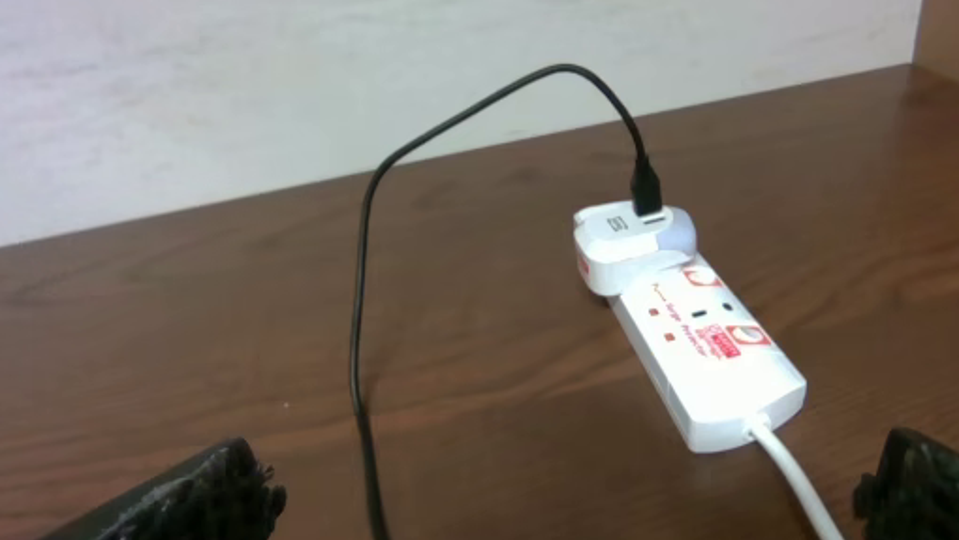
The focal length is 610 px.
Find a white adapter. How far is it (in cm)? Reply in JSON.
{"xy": [628, 245], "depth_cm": 34.6}
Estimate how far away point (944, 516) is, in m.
0.076
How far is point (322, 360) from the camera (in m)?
0.386
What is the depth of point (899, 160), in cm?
50.6
